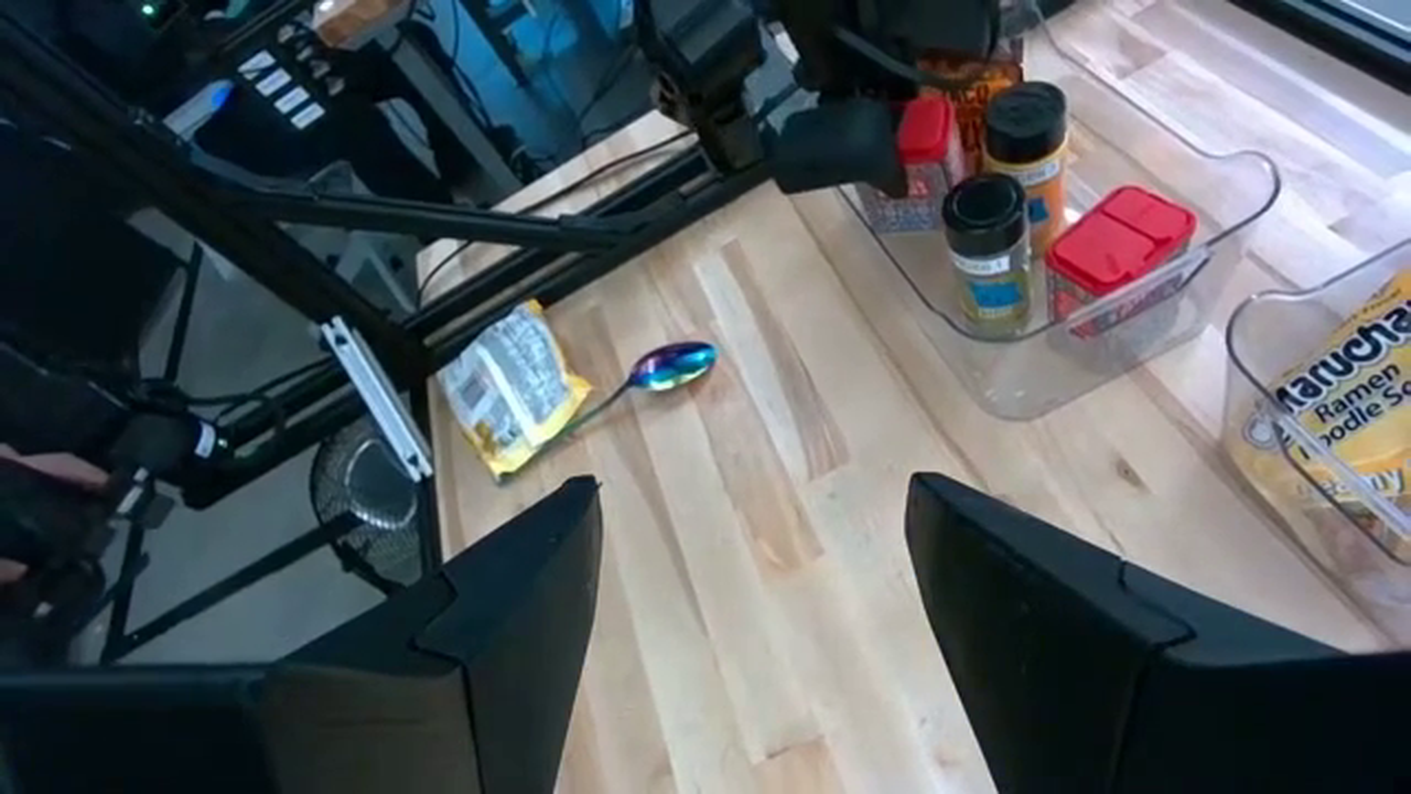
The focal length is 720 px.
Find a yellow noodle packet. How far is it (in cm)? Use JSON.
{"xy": [516, 395], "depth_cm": 56.8}
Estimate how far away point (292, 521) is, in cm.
194.0
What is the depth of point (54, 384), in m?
0.58
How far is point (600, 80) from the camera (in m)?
2.39
